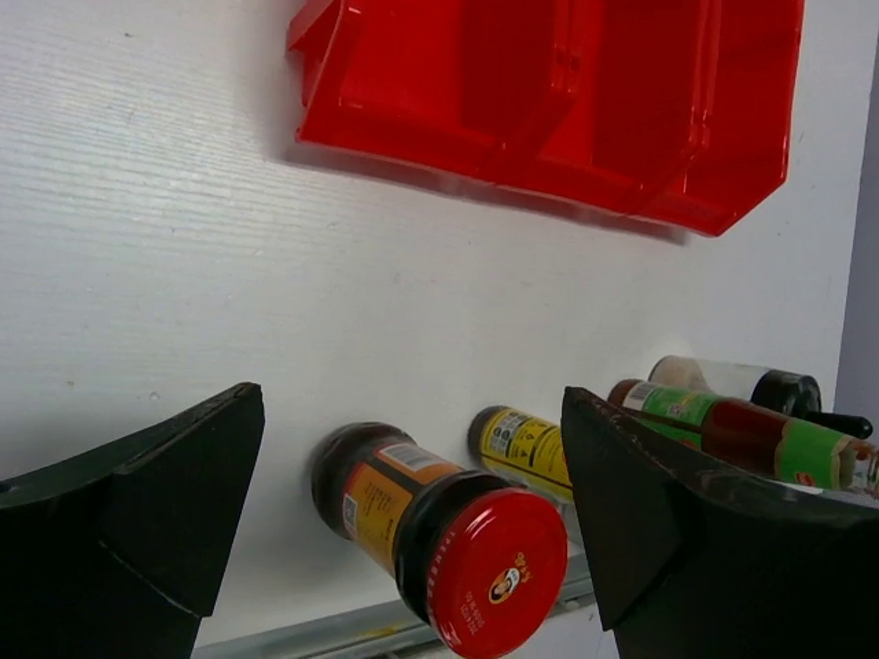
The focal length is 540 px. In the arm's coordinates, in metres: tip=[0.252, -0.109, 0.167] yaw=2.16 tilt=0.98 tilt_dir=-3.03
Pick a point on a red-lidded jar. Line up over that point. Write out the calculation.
Red-lidded jar: pixel (440, 527)
Spot straight below the gripper: (248, 353)
Offset right in the picture ≈ 0.038 m
Offset up in the picture ≈ -0.059 m
Picture right, in the arm's axes = (cos(yaw), sin(yaw)) = (cos(2.16), sin(2.16)) = (-0.556, 0.831)
Picture up, in the arm's axes = (-sin(yaw), cos(yaw)) = (-0.831, -0.556)
Move = offset right × picture right + offset up × picture up = 0.038 × (-0.556, 0.831) + (-0.059) × (-0.831, -0.556) = (0.028, 0.064) m
New position = tip + move = (0.252, -0.109) + (0.028, 0.064) = (0.280, -0.045) m
Distance to move = √(0.028² + 0.064²) = 0.070 m
Already lined up (within 0.02 m)? 0.070 ≥ 0.02, so no
